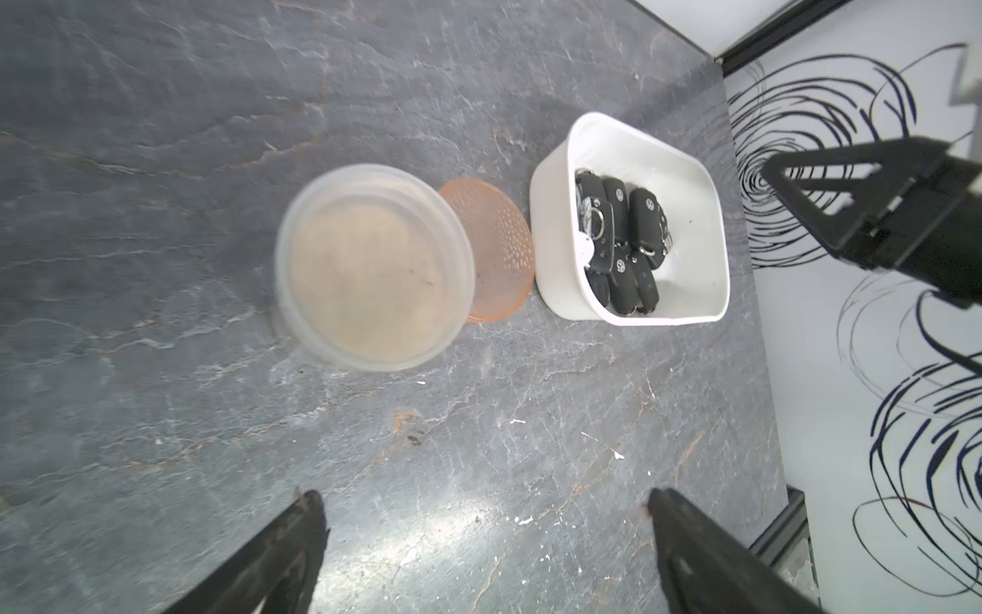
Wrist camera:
[request] If the gripper moves 5 inches in the direction it points, is it still short of the car key at pixel column 622, row 273, or not?
[reply] yep
[request] Relative to my gripper, is the car key at pixel column 622, row 273 on the left or the right?
[reply] right
